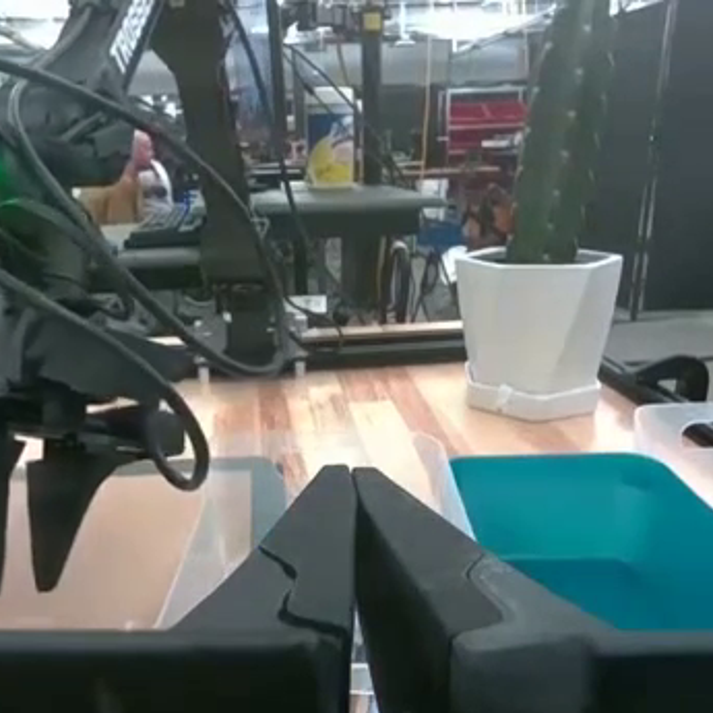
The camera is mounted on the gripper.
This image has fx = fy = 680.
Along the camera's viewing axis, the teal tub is 0.404 metres out.
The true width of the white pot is 0.126 metres.
